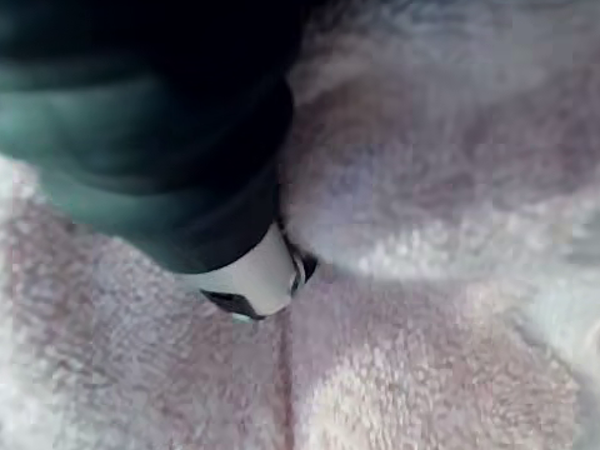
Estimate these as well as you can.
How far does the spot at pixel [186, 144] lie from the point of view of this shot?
7.1 cm
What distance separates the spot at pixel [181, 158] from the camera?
7.4 cm
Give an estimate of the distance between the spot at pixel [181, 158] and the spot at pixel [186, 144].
0.5 cm
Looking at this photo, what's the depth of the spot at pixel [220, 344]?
9.0 cm
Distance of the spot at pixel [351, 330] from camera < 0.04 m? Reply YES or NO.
NO
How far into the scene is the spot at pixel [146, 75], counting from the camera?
5.6 cm
